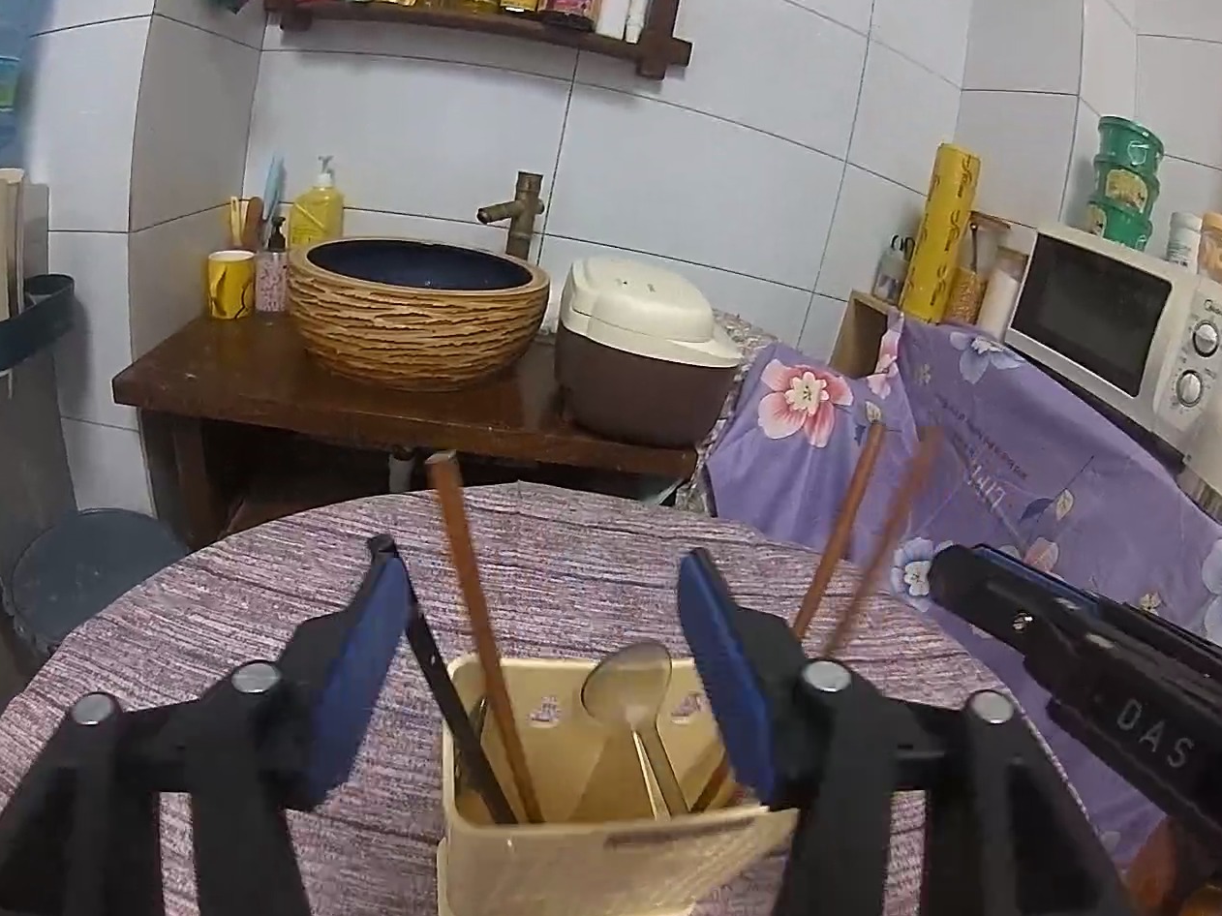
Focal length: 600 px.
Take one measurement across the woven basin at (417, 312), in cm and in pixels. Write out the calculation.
Physical size ≈ 34.6 cm
Edges: (285, 303), (539, 327)
Apparent size = √((539 − 285)² + (327 − 303)²) = 255 px
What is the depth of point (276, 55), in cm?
88.9
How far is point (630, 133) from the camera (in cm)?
102.1
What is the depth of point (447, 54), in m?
0.93
